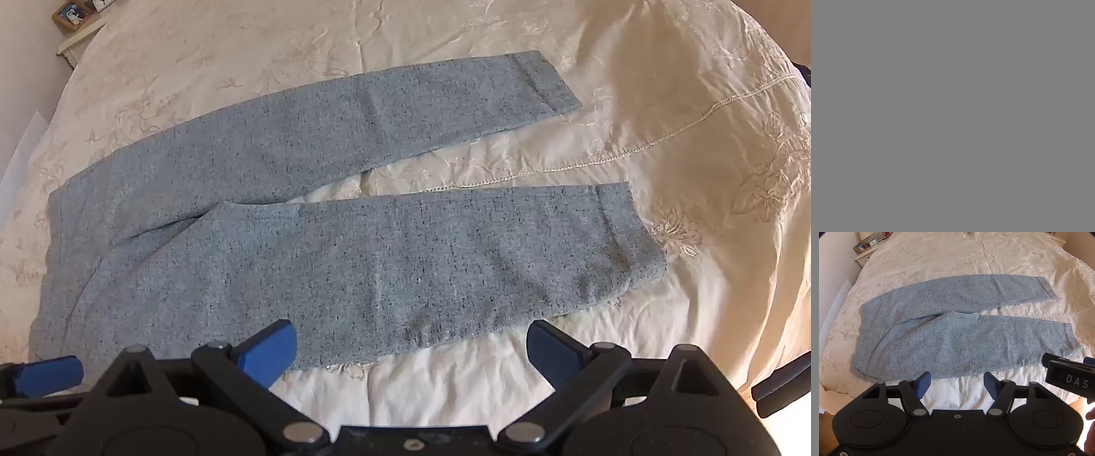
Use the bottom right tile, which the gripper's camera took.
[request] So how far away from us is the cream bedspread near (957, 258) in this picture?
[reply] 0.512m
[request] Find the depth of point (910, 285).
[reply] 0.464m
[request] How far into the scene is point (1040, 265), counting from the camera?
[reply] 0.468m
[request] What is the depth value of point (944, 393)?
[reply] 0.321m
[request] From where the camera stands, is point (1016, 250) or point (855, 312) closer?
[reply] point (855, 312)
